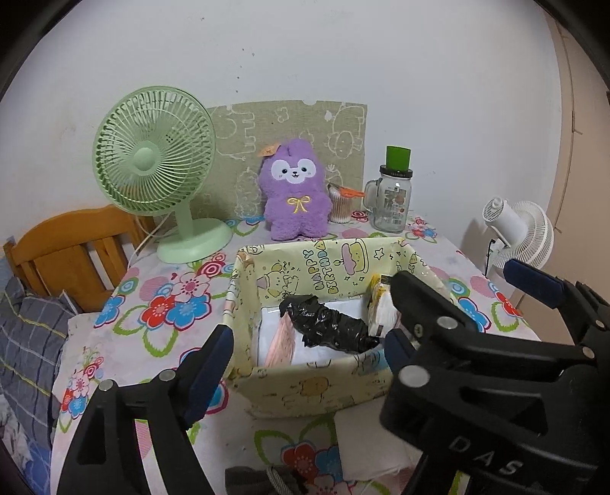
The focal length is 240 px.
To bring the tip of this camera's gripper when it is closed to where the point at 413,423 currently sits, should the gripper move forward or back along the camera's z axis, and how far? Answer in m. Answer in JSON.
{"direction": "back", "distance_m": 0.082}

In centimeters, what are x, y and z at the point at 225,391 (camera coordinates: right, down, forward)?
(-8.5, 13.0, 20.8)

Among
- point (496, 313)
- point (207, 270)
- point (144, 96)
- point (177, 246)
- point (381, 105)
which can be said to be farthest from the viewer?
point (381, 105)

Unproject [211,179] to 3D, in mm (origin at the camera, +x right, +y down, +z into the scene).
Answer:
(-230, -209, 503)

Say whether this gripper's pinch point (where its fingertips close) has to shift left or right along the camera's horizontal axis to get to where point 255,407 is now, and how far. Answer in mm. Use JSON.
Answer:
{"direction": "left", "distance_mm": 38}

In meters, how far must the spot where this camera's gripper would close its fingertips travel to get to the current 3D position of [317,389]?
0.051

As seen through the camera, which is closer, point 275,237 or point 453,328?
point 453,328

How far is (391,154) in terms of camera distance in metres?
0.414

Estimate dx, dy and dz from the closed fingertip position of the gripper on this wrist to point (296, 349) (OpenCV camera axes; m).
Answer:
(-0.012, 0.057, 0.117)

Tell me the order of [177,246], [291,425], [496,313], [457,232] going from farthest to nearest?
[457,232], [177,246], [496,313], [291,425]

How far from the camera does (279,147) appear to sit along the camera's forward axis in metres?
0.462

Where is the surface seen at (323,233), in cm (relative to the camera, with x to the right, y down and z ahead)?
(3.2, -6.6, 47.3)

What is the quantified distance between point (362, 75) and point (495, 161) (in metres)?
0.559

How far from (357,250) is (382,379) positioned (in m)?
0.151

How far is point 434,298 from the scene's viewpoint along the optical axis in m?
0.081

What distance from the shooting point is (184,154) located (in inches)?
11.08

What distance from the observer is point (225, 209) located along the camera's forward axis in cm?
55.1

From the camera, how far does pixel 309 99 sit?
43.4cm

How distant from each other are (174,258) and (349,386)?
39.8 centimetres

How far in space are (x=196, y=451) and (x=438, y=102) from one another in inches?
32.86

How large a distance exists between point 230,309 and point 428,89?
2.252 feet

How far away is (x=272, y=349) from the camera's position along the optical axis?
20.4cm

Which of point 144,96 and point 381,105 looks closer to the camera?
point 144,96

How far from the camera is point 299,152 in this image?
46.4cm

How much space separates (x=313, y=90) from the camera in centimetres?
42.3

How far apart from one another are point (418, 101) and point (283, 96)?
0.353 m

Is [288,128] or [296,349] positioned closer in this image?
[296,349]
